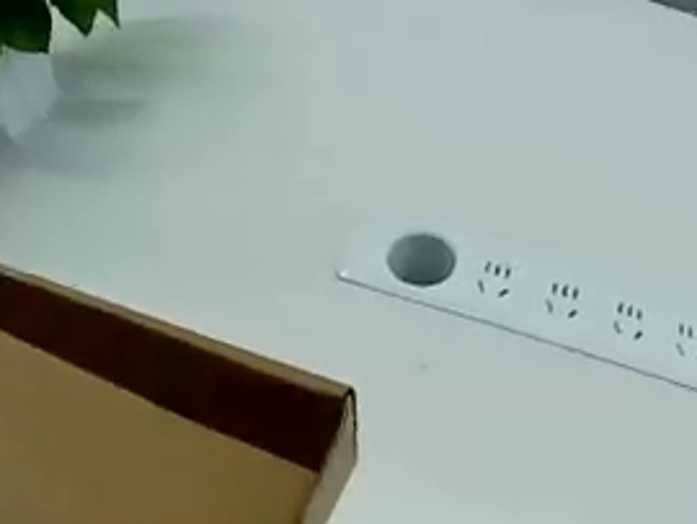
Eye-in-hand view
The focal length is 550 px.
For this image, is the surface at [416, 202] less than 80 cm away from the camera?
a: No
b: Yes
b

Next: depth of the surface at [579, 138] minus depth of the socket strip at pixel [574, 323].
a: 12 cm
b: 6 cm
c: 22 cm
a

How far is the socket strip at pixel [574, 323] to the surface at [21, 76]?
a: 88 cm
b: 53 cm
b

